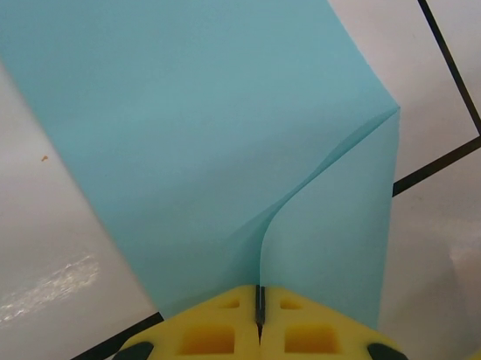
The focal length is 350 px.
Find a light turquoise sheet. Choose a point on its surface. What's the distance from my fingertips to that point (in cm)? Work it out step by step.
Where the fingertips would meet: at (260, 304), depth ≈ 9.4 cm
Light turquoise sheet: at (207, 101), depth ≈ 10.0 cm
Forward = object depth - fingertip depth = 10.0 - 9.4 = 0.6 cm
Right of the fingertips ≈ -1.5 cm
Down from the fingertips ≈ -5.6 cm
Total distance = √(forward² + right² + down²) = √(0.6² + (-1.5)² + (-5.6)²) = 5.8 cm
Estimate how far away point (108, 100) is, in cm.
9.2
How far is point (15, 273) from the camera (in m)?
0.081
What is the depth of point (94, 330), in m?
0.085
